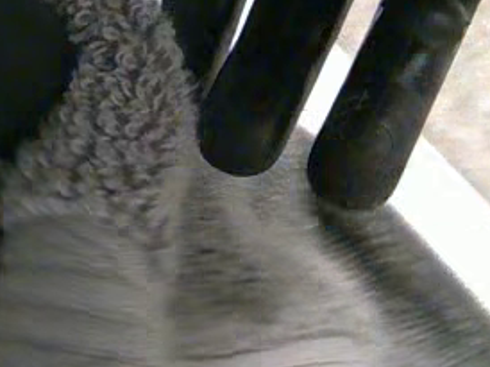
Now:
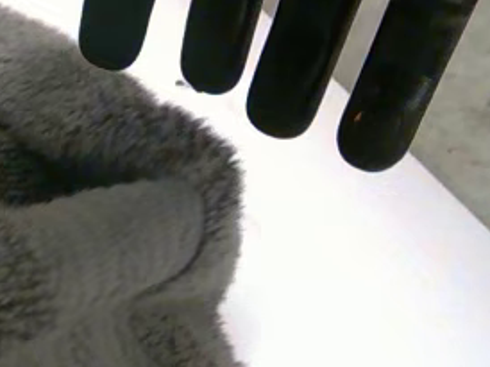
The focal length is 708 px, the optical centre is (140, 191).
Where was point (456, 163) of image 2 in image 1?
out of view
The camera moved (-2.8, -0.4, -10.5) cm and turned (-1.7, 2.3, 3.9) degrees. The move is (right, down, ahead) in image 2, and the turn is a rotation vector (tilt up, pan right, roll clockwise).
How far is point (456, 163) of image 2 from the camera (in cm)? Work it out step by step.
In image 1: out of view, so can't triangulate
Estimated depth ≈ 60.5 cm
